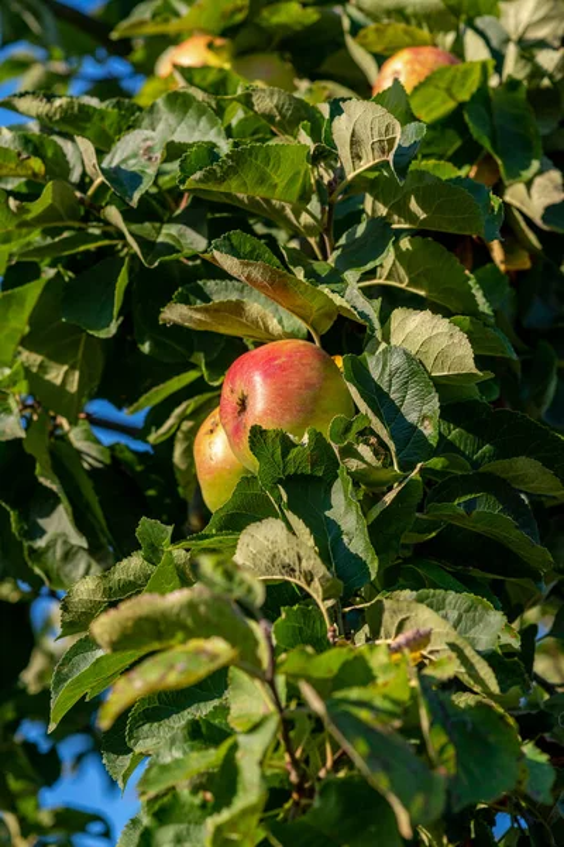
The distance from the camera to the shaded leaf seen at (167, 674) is 29.4 inches.
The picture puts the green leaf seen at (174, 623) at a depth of 30.5 inches.
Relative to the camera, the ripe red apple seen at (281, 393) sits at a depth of 41.3 inches.
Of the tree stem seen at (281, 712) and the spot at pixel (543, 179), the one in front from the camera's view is the tree stem seen at (281, 712).
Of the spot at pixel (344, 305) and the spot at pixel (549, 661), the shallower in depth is the spot at pixel (344, 305).
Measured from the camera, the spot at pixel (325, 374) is 42.0 inches away.
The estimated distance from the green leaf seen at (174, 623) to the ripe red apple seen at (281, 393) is 11.9 inches.
